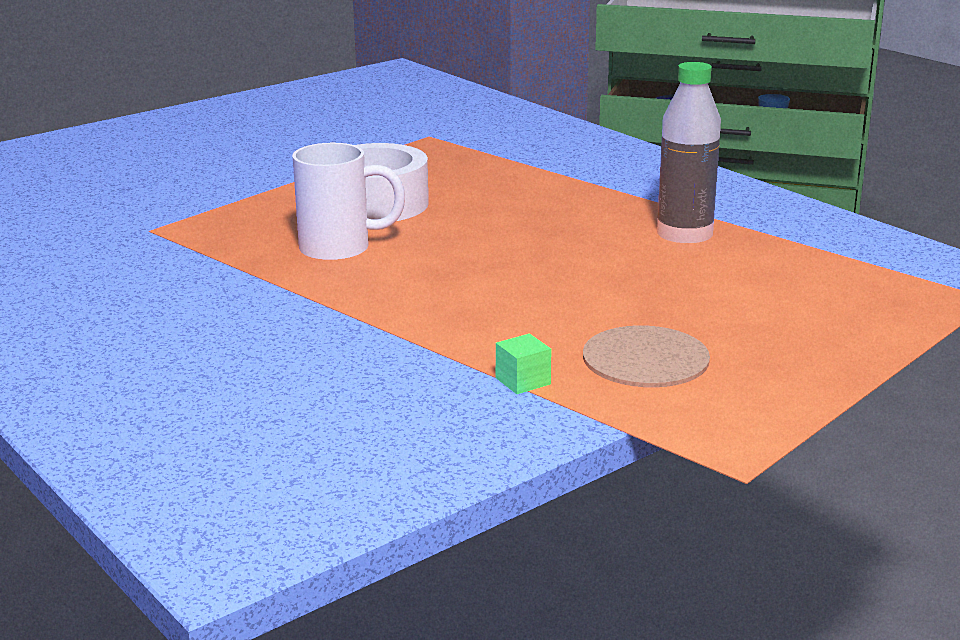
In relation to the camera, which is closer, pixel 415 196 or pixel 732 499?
pixel 415 196

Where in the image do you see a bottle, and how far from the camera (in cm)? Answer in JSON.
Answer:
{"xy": [689, 158], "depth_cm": 127.1}

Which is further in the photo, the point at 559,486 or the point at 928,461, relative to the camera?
the point at 928,461

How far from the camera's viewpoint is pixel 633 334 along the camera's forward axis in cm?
112.3

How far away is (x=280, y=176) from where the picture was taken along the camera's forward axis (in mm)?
1490

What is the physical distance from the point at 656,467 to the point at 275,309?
1.114m

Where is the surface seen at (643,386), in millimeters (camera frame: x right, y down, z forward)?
(125, 51, 1050)

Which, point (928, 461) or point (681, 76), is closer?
point (681, 76)

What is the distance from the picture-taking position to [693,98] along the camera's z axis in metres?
1.257

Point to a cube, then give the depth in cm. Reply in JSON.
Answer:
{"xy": [523, 363], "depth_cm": 103.3}

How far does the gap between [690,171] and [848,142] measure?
166.3 centimetres

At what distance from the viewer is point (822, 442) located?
223.5cm

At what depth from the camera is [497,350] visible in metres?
1.052

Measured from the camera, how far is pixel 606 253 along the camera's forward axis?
4.222 feet

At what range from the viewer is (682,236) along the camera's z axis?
130.5 centimetres

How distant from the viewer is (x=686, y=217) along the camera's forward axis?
129.6 cm

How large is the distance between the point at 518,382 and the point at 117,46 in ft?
12.711

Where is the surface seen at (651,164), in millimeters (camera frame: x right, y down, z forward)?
(189, -172, 1515)

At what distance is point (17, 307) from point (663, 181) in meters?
0.597
